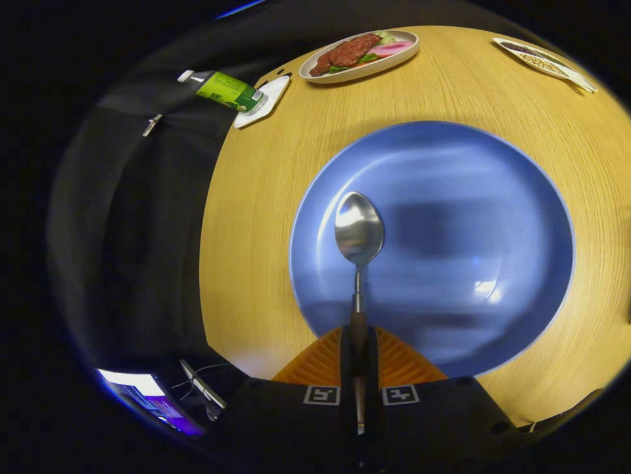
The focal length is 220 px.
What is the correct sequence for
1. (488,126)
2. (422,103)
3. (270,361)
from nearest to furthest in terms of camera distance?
(488,126)
(422,103)
(270,361)

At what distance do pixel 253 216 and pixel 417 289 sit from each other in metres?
0.214

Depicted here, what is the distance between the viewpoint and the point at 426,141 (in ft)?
0.429

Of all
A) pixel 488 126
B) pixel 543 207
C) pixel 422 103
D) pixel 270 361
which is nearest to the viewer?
pixel 543 207

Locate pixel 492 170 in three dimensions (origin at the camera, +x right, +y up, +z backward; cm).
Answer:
(11.7, 5.6, -10.4)

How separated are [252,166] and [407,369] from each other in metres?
0.321

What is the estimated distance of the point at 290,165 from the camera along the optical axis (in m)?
0.242

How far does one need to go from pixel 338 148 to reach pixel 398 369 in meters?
0.214

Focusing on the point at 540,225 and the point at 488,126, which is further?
the point at 488,126

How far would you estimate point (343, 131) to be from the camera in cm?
20.4

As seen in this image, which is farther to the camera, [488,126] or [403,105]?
[403,105]

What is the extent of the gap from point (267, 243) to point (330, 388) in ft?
0.644

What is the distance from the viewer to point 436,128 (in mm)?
117

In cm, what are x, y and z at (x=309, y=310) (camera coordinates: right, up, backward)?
(-0.6, -6.5, -16.0)

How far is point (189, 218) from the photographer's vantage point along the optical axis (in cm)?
68.4

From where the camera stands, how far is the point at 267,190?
0.258 m

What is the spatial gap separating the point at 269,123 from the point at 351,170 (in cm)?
23.5

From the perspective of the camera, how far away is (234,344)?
28.7 centimetres

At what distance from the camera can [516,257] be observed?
0.090 metres

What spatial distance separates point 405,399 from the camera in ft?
0.161

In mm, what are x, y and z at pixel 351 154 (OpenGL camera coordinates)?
(26, 76, -159)

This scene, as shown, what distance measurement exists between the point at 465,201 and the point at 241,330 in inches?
12.44

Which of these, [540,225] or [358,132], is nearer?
[540,225]
